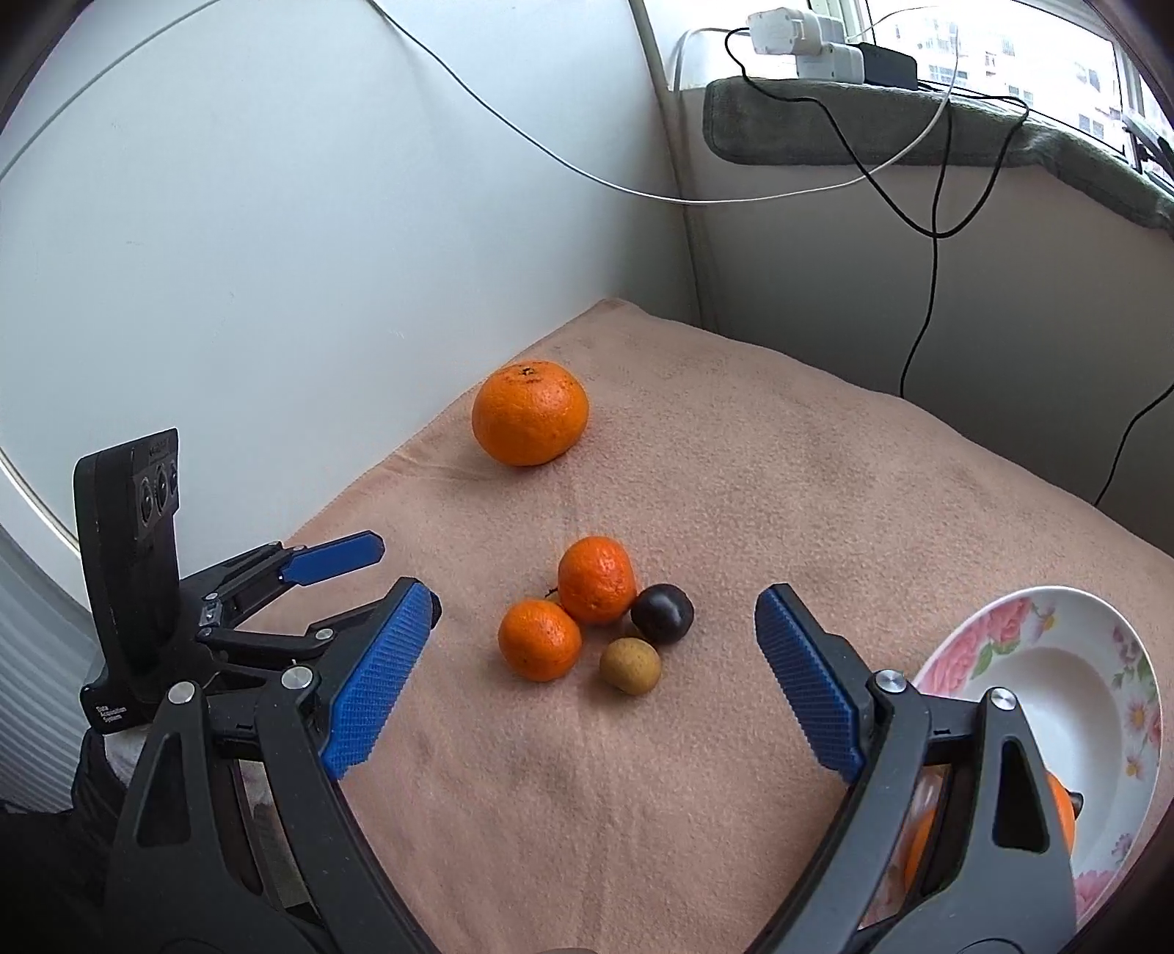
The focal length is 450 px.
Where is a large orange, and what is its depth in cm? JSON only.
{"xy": [529, 413], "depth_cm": 25.8}
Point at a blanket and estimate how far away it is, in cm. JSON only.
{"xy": [733, 456], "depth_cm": 24.8}
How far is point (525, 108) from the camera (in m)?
0.27
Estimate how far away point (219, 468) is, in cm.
22.6
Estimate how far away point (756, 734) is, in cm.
14.9
